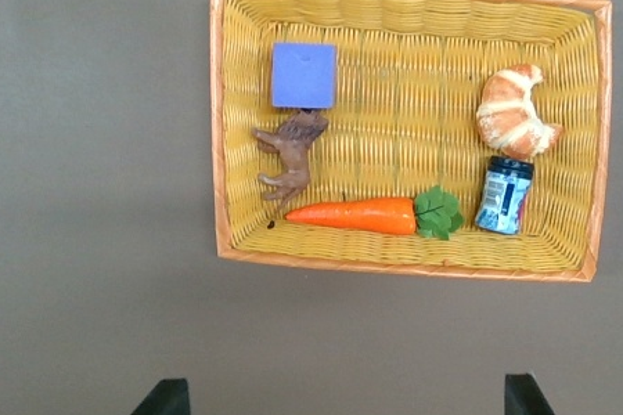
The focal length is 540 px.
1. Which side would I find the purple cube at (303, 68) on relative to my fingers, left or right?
Left.
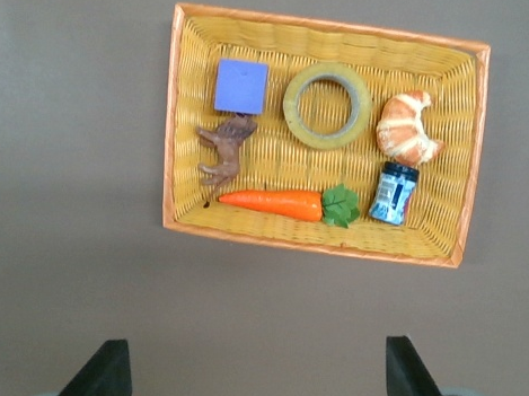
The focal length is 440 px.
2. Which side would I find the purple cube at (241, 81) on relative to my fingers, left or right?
Left.
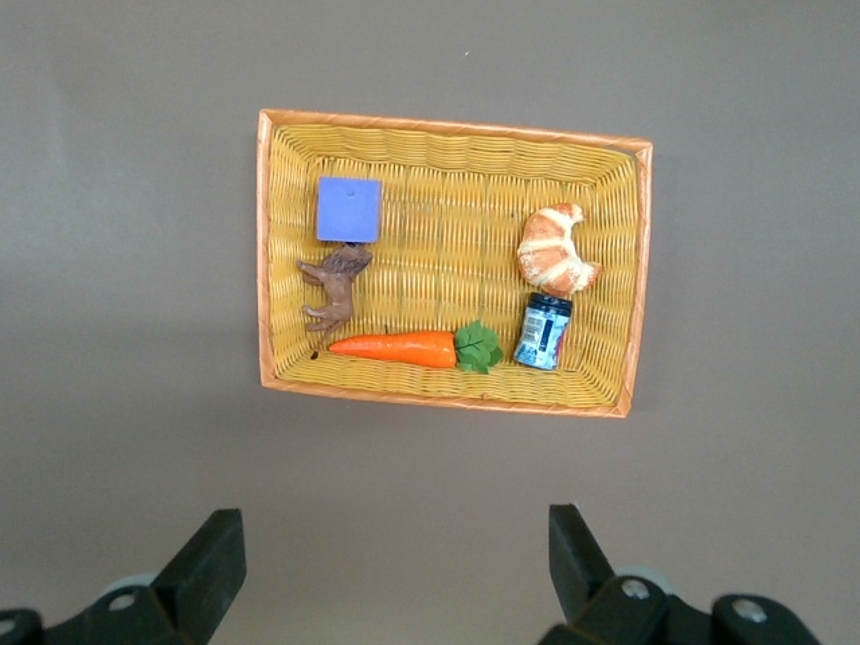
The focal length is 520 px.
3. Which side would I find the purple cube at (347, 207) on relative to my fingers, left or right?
Left.
